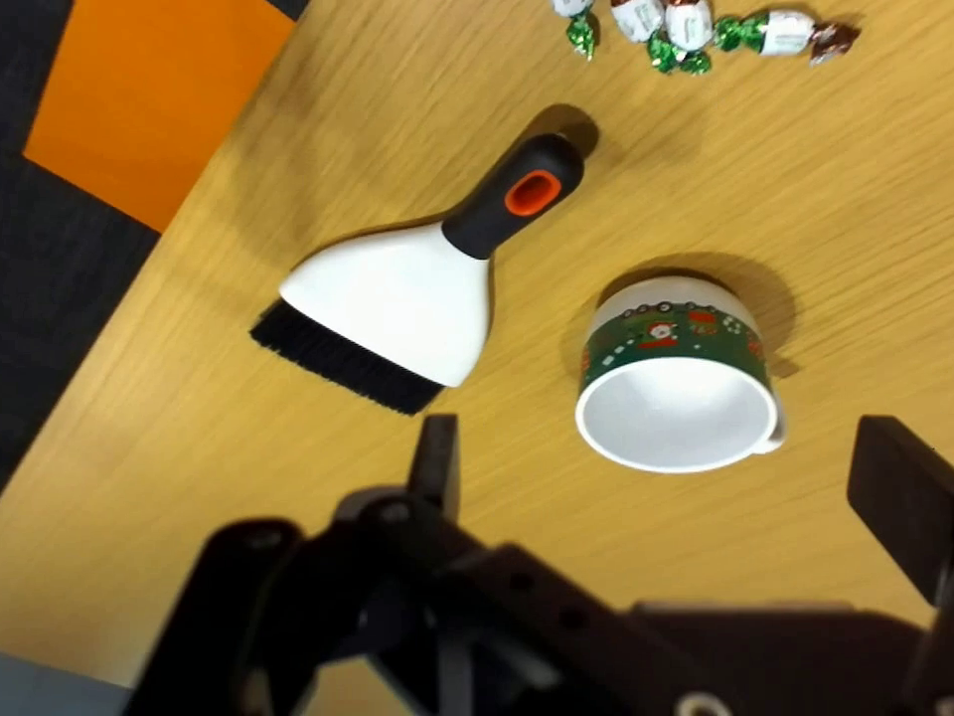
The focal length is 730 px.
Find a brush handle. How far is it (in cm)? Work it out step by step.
Position in the image: (535, 177)
Edges: (493, 171), (533, 219)
Size in pixels = sqrt((533 - 493)^2 + (219 - 171)^2) = 62 px
Real size ≈ 3.4 cm
Distance from the camera = focal length * real size / size in pixels = 730 * 3.4 / 62 = 40.0 cm
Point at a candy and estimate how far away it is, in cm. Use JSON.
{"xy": [777, 31], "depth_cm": 34.4}
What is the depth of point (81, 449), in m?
0.733
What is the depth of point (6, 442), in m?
2.236
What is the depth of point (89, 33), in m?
1.185
